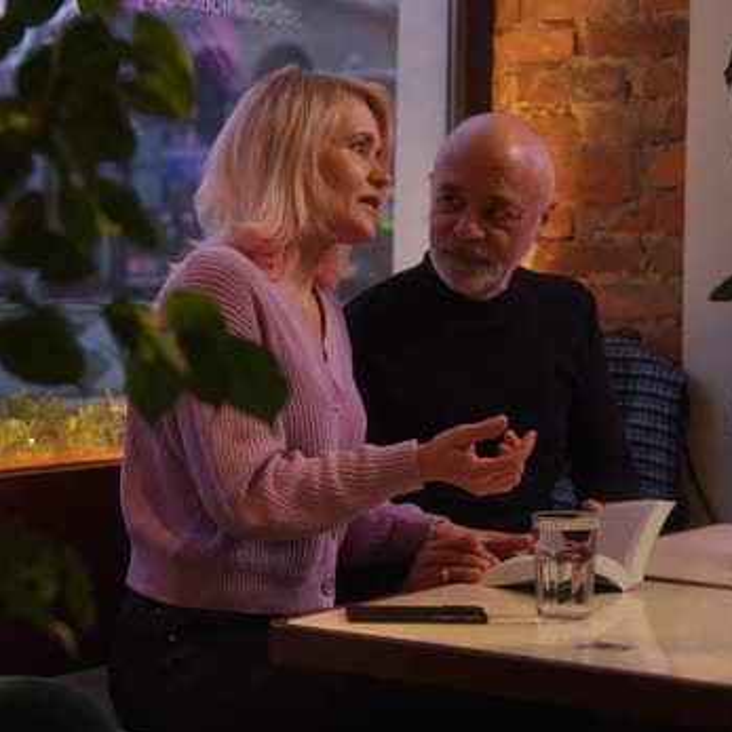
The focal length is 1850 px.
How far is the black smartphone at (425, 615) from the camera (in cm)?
216.8
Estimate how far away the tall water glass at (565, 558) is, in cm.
218.6
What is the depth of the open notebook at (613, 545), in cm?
245.9
